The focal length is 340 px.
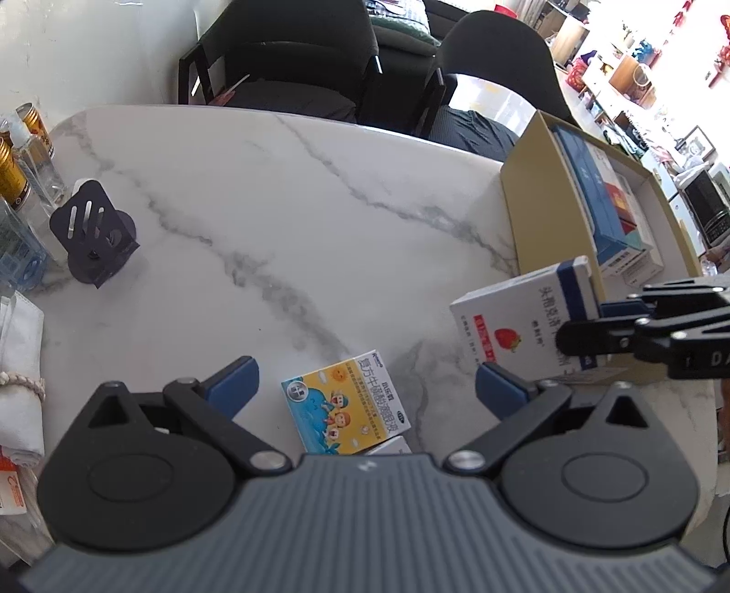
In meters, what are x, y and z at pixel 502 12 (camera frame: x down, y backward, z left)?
(-2.627, -2.313, -1.317)

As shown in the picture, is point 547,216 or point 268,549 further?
point 547,216

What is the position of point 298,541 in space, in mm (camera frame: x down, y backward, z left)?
(37, -38, 10)

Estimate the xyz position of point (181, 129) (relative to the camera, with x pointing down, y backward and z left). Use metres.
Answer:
(-0.199, -0.362, 0.240)

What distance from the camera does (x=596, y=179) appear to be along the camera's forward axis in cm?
31.0

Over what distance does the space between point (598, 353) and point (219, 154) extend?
1.333 ft

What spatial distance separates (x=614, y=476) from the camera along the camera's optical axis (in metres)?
0.043

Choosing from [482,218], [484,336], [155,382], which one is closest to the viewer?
[484,336]

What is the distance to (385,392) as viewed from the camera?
25.0 cm

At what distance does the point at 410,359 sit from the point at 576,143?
0.332 metres

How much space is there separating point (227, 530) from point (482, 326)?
0.181 metres

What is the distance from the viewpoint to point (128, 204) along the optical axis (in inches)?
11.77

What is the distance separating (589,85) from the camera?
2475 mm

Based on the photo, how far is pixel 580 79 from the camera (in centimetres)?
262.6

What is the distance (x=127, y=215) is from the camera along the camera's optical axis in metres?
0.291

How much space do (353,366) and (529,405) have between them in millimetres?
183

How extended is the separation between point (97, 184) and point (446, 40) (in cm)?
97.7

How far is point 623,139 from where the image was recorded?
2073 mm

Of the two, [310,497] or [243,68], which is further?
[243,68]

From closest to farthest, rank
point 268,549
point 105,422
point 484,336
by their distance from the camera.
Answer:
point 268,549 < point 105,422 < point 484,336

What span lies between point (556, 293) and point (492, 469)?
132 mm

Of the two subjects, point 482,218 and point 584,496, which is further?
point 482,218

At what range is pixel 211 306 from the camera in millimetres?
274
